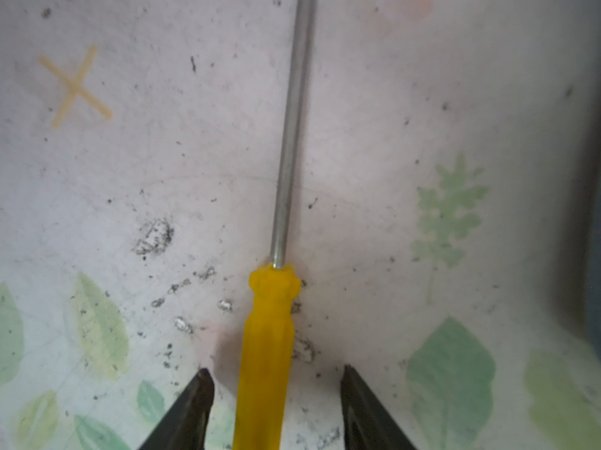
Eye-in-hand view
Along the camera's viewing axis, the screwdriver at x=265, y=351 is 84mm out.
The depth of the surface at x=334, y=313 is 96mm.
The direct distance between the screwdriver at x=265, y=351 and the surface at x=147, y=61 works out to 103mm.
The range from the camera to the surface at x=70, y=244 is 95mm.
